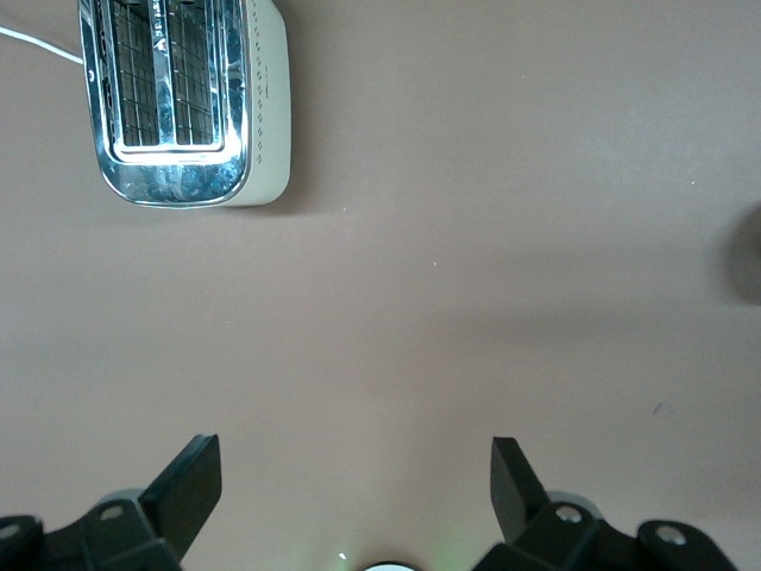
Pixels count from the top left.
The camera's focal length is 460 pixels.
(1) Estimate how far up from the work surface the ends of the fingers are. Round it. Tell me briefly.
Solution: The fingertips are 47 centimeters off the work surface.
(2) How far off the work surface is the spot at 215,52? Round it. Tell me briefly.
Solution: Measured up from the work surface, the spot at 215,52 is at 17 centimeters.
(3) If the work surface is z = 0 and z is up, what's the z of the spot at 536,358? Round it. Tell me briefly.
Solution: Relative to the work surface, the height of the spot at 536,358 is 0 centimeters.
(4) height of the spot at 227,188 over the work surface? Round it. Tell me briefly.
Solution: Measured up from the work surface, the spot at 227,188 is at 18 centimeters.
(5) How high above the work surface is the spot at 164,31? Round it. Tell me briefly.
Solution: Measured up from the work surface, the spot at 164,31 is at 17 centimeters.
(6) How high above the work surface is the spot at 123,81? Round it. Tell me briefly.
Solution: Relative to the work surface, the height of the spot at 123,81 is 16 centimeters.
